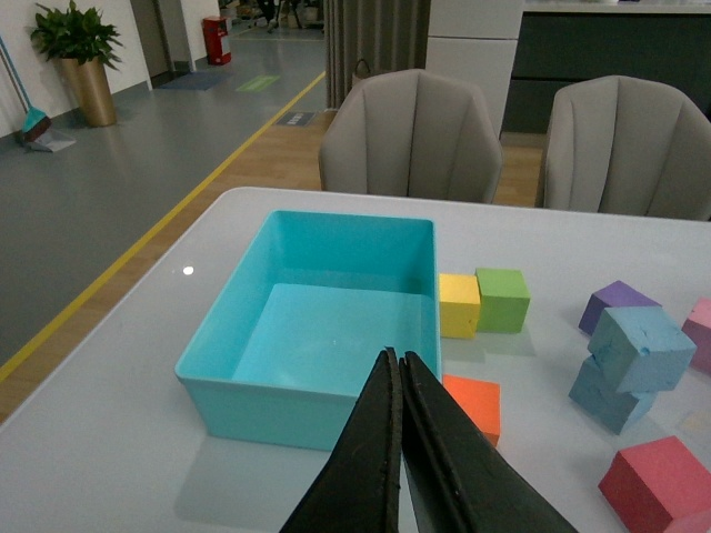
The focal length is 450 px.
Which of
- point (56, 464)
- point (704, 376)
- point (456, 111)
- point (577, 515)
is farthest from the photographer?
point (456, 111)

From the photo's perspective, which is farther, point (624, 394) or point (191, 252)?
point (191, 252)

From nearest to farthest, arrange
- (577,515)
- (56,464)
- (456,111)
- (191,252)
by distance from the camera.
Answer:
(577,515) → (56,464) → (191,252) → (456,111)

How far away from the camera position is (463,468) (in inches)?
2.55

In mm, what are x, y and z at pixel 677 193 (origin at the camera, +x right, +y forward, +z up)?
(702, 956, 171)

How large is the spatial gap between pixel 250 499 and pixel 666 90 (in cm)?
110.5

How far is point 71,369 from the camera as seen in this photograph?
1.768 ft

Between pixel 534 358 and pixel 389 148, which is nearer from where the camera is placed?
pixel 534 358

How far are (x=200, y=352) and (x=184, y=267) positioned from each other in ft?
1.05

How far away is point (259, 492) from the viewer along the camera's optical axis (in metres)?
0.41

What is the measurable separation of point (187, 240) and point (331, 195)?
32.0cm

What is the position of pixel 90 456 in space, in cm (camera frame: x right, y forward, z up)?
(-26.7, 44.4, -18.7)

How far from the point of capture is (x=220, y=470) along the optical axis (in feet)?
1.41

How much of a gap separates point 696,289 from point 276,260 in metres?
0.64

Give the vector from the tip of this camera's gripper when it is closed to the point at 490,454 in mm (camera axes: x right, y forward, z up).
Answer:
(12, -34, -7)

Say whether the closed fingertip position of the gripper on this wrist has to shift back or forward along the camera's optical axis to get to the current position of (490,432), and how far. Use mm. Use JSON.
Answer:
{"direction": "forward", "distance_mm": 289}

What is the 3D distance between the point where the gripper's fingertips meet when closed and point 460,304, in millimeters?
452

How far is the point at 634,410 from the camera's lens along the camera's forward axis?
43.4 centimetres

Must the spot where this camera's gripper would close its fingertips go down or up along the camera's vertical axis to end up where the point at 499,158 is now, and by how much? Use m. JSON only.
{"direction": "up", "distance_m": 0.265}

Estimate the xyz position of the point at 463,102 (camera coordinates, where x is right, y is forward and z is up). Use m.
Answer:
(0.233, 0.944, 0.362)

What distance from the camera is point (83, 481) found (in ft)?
1.39

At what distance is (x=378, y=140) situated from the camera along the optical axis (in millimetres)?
992

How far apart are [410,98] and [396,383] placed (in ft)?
3.20

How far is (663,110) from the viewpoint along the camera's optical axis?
3.084 feet

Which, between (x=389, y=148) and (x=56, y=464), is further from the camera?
(x=389, y=148)

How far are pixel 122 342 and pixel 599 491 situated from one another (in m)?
0.57

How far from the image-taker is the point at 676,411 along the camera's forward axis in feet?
1.58
